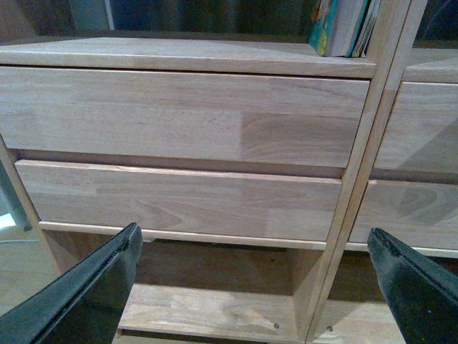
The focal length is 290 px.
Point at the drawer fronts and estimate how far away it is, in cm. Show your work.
Pixel: (178, 115)
Edges: (180, 160), (184, 74)
Span in pixels = sqrt((184 - 180)^2 + (160 - 74)^2) = 86 px
Actual span: about 12.9 cm
Depth = focal length * actual span / span in pixels = 290 * 12.9 / 86 = 43.5 cm
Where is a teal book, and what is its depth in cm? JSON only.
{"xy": [336, 29], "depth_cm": 37.0}
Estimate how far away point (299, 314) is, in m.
0.709
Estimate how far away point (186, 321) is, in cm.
74.2
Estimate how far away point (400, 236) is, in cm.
49.7
